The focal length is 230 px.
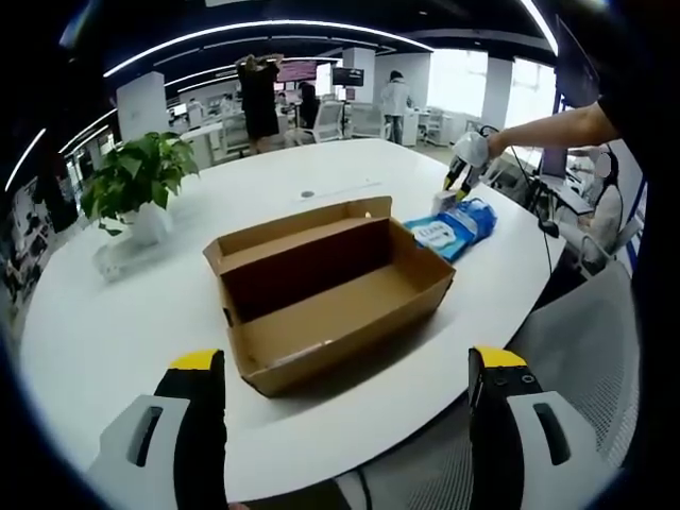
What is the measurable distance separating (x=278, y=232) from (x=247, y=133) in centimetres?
265.1

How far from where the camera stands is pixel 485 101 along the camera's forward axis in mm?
3477

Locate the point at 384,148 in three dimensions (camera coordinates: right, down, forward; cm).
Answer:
(18.4, -54.4, 107.1)

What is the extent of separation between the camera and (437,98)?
433.3 centimetres

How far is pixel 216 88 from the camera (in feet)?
13.044

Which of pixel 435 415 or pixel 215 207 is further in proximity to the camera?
pixel 215 207

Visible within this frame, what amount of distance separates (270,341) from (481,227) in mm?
507

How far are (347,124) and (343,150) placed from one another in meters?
2.236

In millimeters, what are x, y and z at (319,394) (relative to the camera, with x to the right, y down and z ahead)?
(-37, 177, 240)

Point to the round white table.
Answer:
[128, 309]

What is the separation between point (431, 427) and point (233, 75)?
7.088 metres

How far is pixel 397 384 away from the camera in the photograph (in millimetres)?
251

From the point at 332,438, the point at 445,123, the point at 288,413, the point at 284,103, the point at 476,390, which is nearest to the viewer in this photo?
the point at 476,390

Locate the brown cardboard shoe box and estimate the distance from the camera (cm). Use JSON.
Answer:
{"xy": [329, 287], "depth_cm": 37.1}

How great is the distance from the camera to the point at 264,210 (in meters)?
0.561

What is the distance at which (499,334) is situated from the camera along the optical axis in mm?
297

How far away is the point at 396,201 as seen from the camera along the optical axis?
612 millimetres

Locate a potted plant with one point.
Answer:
(139, 182)

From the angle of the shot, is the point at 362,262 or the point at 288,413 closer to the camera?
the point at 288,413

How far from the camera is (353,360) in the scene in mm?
271
